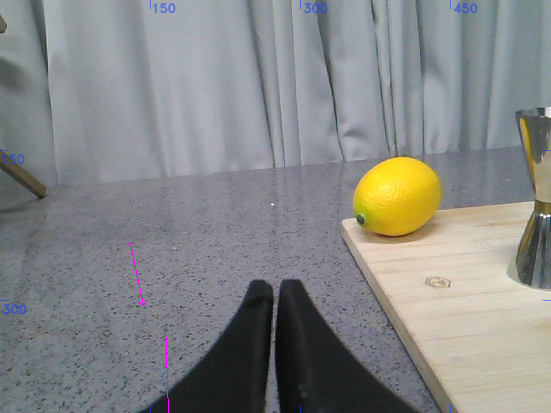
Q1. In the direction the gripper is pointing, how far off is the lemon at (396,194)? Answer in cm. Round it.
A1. 23 cm

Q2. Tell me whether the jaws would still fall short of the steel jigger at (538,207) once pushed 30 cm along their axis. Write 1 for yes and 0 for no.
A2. 0

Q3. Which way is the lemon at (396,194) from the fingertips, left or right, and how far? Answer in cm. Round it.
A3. 10 cm to the right

